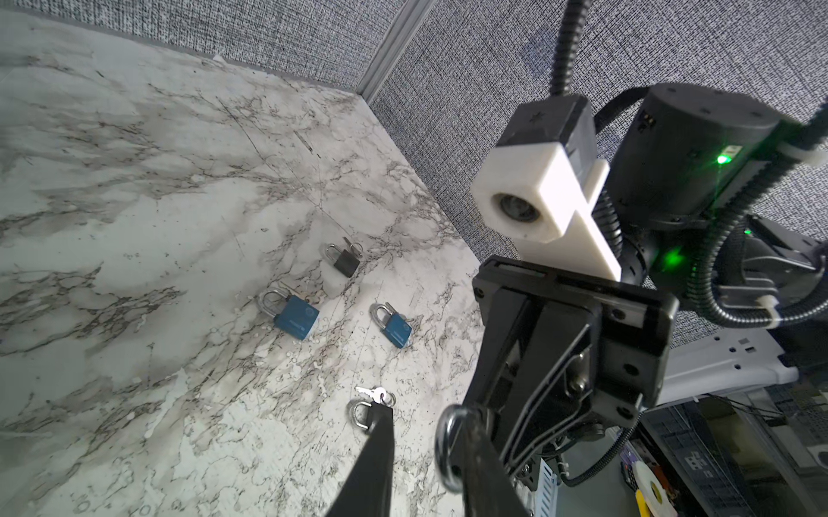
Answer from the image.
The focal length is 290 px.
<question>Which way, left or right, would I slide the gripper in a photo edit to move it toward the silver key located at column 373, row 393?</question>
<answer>left</answer>
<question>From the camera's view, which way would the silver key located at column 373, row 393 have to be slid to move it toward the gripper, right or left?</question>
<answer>right</answer>
